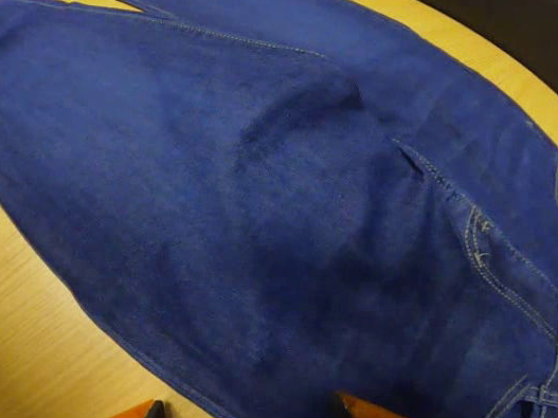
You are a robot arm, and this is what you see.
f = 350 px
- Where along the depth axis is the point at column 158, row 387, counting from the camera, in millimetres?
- About 128 mm.
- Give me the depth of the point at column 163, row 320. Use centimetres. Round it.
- About 14 cm.
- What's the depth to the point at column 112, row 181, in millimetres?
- About 163 mm.
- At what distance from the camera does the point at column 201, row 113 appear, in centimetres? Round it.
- About 18 cm.
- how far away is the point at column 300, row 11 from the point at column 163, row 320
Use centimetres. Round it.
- About 30 cm.
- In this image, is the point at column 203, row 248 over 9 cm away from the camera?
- Yes.
